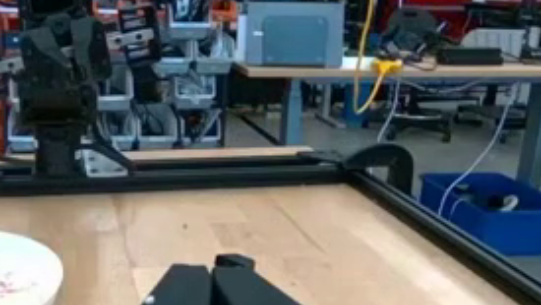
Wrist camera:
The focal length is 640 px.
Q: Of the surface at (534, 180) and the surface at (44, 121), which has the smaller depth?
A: the surface at (44, 121)
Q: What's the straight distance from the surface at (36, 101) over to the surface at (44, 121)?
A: around 3 cm
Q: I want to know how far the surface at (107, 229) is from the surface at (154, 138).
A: around 152 cm
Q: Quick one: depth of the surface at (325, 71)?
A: around 213 cm
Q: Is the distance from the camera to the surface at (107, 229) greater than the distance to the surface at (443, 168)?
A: no
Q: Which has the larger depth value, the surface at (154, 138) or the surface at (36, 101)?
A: the surface at (154, 138)
